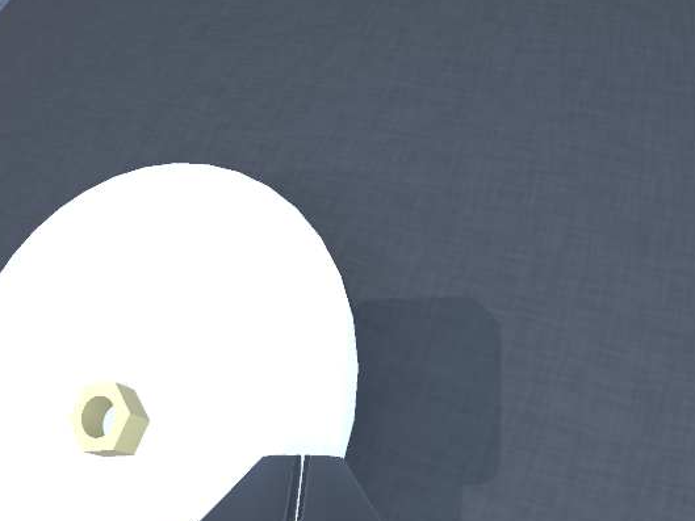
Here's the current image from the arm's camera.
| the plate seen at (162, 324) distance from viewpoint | 218mm |
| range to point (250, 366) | 201mm |
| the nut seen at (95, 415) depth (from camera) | 202mm |
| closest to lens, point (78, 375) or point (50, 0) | point (78, 375) |
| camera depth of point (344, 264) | 213mm |
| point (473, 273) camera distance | 198mm |
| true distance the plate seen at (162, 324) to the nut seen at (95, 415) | 45mm |
